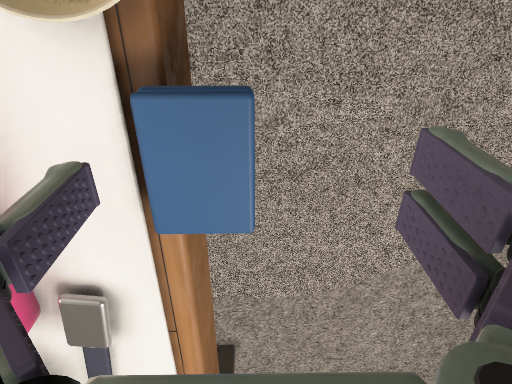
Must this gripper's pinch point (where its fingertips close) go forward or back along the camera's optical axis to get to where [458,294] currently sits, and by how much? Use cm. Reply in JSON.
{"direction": "back", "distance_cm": 3.1}

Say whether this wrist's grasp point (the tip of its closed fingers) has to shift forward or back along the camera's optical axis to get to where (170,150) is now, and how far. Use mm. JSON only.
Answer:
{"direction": "forward", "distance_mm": 154}

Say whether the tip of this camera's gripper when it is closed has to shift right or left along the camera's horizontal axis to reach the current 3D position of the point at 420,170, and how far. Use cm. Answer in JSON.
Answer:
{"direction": "right", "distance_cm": 6.0}

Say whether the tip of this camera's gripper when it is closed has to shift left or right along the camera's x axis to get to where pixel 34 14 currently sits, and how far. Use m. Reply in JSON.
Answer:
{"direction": "left", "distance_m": 0.137}

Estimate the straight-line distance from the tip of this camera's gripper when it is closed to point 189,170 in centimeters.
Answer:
17.5

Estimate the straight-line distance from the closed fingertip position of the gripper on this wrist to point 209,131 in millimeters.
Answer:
158

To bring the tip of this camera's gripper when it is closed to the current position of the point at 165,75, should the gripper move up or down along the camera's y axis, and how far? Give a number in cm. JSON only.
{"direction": "up", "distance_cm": 10.2}

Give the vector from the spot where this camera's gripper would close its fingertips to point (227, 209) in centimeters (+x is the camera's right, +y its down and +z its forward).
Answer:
(-2.5, 2.1, 18.6)

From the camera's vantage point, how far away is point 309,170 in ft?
3.782

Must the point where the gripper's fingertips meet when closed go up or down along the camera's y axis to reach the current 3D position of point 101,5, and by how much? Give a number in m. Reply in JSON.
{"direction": "up", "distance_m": 0.111}

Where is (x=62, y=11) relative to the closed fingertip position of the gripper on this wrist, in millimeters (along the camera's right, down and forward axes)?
(-122, -111, 84)

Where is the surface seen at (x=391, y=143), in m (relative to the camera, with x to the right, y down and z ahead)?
(0.448, -0.160, 1.107)

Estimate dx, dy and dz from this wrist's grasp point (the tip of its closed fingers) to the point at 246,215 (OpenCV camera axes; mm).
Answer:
(-7, 26, 190)

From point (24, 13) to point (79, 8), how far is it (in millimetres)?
32

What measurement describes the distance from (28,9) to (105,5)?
5.1 cm

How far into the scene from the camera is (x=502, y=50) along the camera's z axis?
0.966 metres

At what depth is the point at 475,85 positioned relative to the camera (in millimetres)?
1015

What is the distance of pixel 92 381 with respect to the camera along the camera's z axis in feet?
0.140

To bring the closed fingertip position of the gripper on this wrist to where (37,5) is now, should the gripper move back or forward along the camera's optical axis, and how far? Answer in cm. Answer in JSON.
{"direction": "forward", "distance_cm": 8.6}

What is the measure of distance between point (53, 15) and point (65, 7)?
0.045 ft
